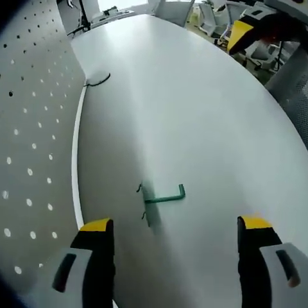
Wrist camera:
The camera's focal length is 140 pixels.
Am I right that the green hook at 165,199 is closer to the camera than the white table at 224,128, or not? Yes
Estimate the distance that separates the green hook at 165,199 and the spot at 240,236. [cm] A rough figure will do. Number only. 8
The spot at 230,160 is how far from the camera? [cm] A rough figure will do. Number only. 14
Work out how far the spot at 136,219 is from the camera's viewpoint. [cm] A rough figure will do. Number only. 13
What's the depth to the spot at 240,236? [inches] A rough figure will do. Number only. 3
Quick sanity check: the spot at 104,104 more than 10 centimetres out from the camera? Yes
